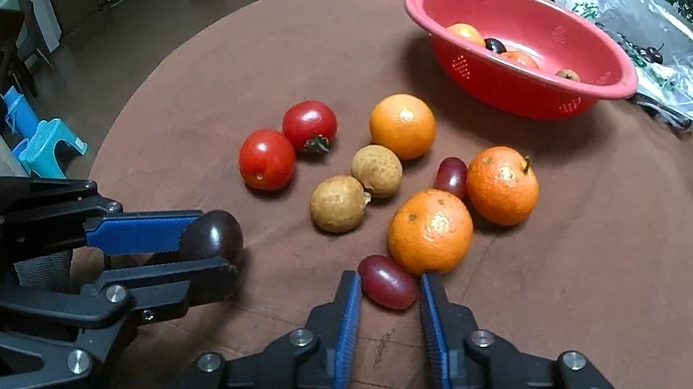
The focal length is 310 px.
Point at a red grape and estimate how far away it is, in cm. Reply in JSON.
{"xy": [388, 289], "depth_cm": 12.1}
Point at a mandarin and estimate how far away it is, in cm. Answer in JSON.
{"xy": [430, 230], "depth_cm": 12.0}
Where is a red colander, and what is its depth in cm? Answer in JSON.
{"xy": [513, 89], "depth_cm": 17.2}
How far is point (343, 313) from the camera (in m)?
0.094
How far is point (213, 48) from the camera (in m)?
0.259
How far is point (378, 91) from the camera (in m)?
0.214
